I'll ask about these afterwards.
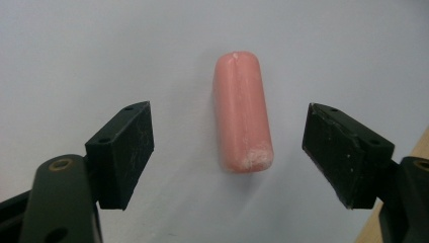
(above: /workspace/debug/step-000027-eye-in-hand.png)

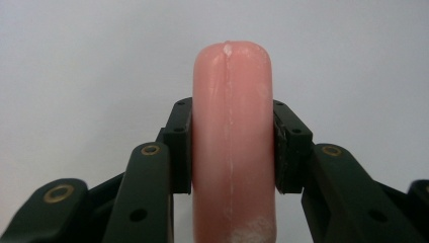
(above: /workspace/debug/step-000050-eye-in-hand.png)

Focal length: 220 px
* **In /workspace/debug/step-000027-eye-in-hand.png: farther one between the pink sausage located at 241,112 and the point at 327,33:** The point at 327,33
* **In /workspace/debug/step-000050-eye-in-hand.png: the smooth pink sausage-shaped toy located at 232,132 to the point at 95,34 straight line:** 6.7 inches
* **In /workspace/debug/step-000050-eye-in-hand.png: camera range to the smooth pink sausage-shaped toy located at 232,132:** 2.8 inches
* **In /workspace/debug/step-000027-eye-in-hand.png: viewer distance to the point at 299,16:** 8.4 inches
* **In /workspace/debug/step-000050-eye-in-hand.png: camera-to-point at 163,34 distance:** 7.2 inches
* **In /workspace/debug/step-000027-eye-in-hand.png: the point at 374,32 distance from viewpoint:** 8.4 inches
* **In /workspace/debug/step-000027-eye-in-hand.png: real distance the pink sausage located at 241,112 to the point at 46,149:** 6.3 inches
